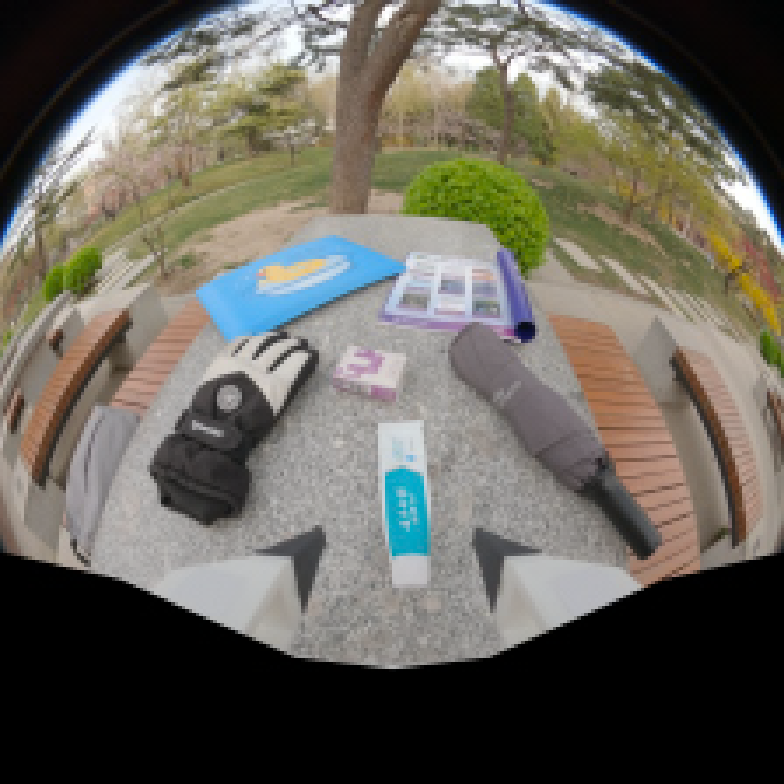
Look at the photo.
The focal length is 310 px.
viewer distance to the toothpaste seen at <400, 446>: 11 in.
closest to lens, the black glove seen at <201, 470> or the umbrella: The black glove.
